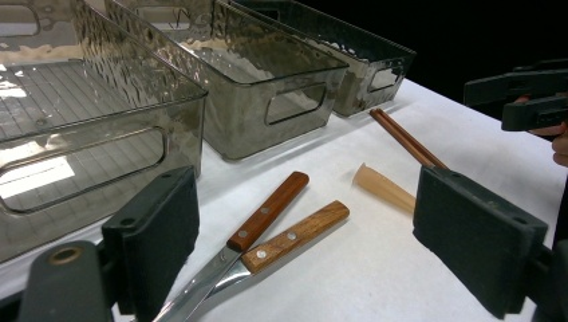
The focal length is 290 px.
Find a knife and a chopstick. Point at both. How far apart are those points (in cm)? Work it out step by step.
Knife: at (271, 251), depth ~ 18.4 cm
Chopstick: at (410, 144), depth ~ 35.4 cm
Gap in the image plane ~ 18.0 cm
Depth gap = 35.4 - 18.4 = 17.0 cm
Distance = sqrt(gap in the image plane**2 + depth gap**2) = sqrt(18.0**2 + 17.0**2) = 24.8 cm
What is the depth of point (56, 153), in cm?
14.0
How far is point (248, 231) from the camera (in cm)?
19.1
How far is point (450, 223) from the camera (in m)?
0.08
